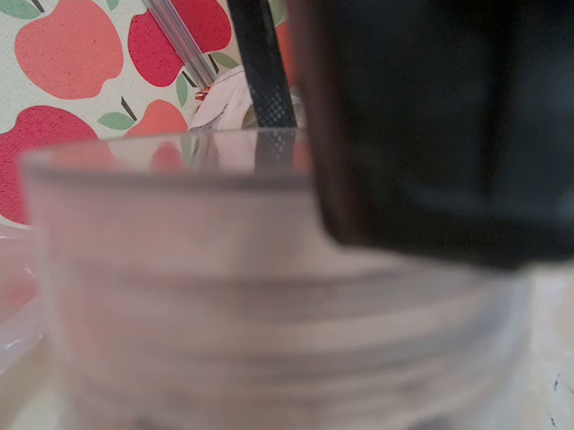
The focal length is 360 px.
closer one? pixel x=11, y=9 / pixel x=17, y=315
pixel x=17, y=315
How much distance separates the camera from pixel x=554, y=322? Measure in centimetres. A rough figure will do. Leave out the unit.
27
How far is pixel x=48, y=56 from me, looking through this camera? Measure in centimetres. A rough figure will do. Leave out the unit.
58
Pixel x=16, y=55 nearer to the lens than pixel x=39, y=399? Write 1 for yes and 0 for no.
0
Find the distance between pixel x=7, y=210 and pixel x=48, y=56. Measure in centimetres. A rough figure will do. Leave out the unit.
24
